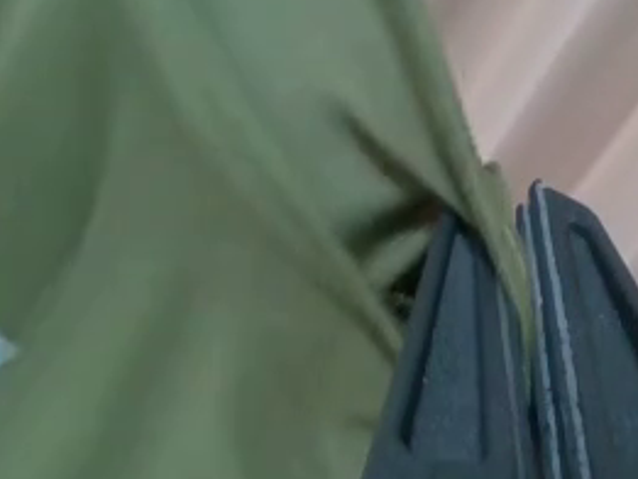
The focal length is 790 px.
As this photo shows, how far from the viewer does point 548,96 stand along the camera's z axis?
2.496 feet

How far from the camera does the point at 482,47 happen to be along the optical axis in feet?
2.590

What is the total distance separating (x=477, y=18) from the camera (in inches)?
30.95

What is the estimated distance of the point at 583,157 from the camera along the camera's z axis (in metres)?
0.754
